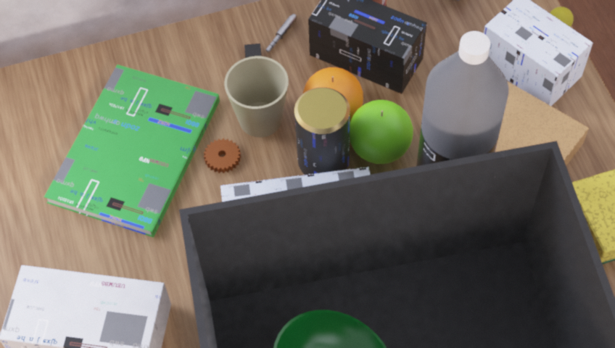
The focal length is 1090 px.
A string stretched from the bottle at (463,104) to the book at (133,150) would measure 46cm.
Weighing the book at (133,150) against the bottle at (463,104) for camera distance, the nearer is the bottle.
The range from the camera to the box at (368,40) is 139cm.
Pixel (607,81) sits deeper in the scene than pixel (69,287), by 107cm.
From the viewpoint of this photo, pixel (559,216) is 115cm away.
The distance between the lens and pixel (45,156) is 141cm.
